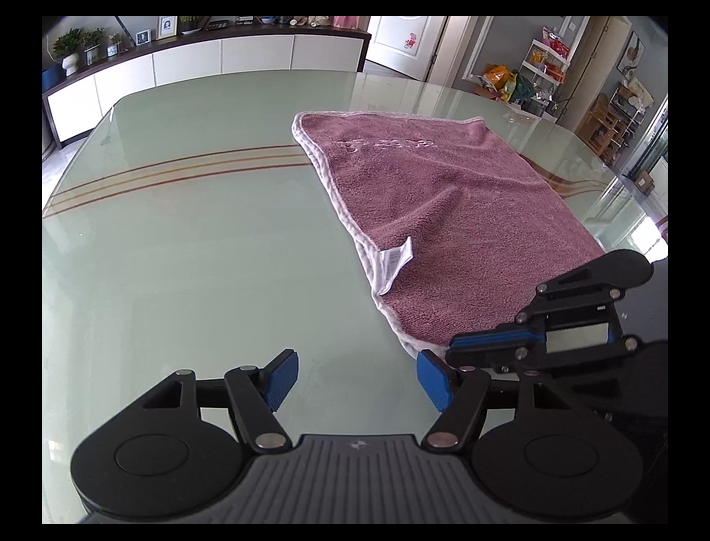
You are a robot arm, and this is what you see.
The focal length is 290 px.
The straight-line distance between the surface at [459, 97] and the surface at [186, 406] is 30 inches.
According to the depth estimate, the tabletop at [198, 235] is 9 inches from the camera.
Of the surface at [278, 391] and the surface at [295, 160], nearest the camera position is the surface at [278, 391].
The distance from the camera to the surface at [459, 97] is 22 inches.
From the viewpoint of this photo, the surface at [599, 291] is 6 inches away.
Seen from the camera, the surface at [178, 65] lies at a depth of 39 inches.
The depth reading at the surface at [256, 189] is 10 inches.
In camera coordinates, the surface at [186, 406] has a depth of 3 inches.
